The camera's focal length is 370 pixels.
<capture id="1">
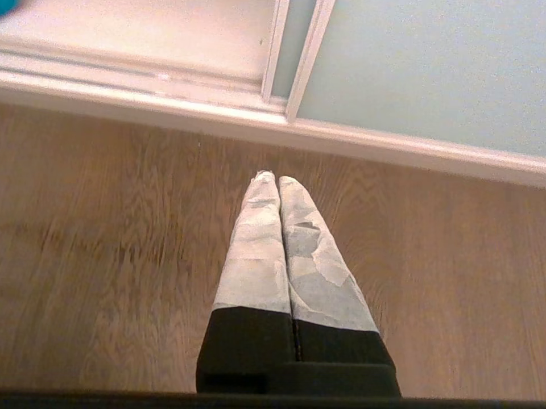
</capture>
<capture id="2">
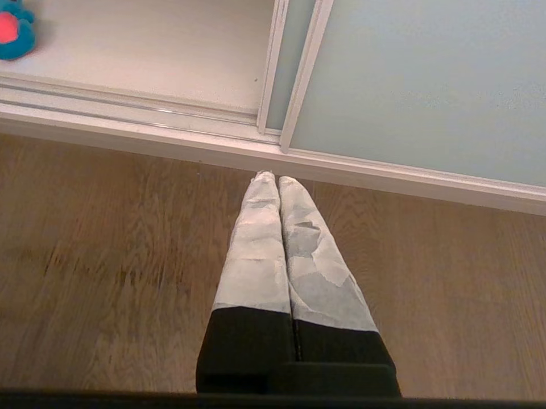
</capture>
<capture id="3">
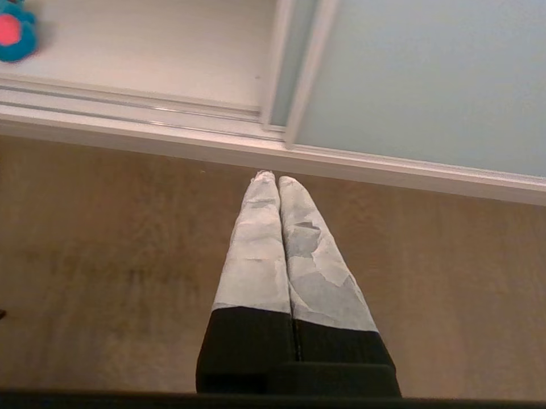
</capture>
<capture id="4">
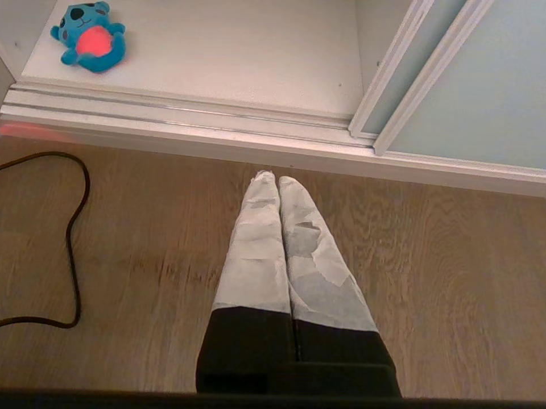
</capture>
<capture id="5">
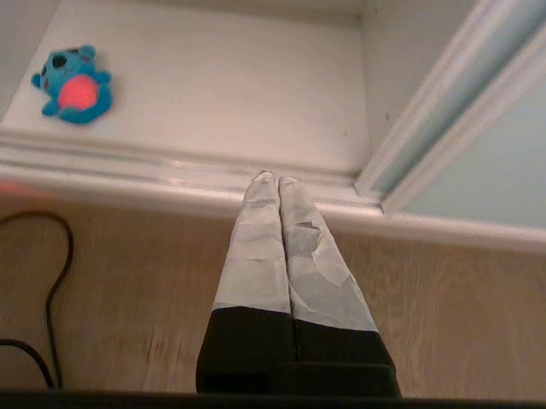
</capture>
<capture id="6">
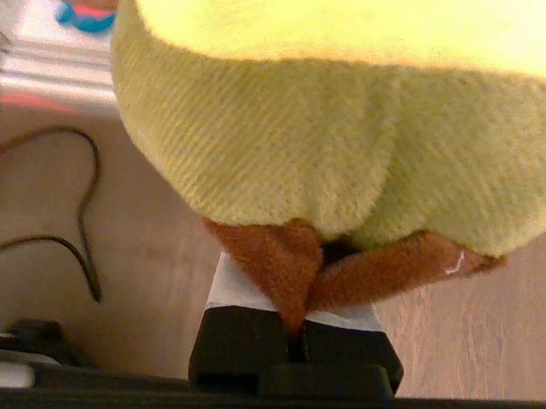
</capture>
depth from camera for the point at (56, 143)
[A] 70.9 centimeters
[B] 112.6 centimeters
[A]
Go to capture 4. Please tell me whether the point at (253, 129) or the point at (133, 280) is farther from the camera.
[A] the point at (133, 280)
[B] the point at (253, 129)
[B]
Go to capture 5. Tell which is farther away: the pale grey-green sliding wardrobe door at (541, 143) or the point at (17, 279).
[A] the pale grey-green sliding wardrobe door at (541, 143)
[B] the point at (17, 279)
[B]
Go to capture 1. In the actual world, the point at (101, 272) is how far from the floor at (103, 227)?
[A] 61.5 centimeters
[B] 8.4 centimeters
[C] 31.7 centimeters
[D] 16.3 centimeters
[B]
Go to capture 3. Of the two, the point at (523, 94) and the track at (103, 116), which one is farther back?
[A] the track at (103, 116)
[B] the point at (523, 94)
[A]
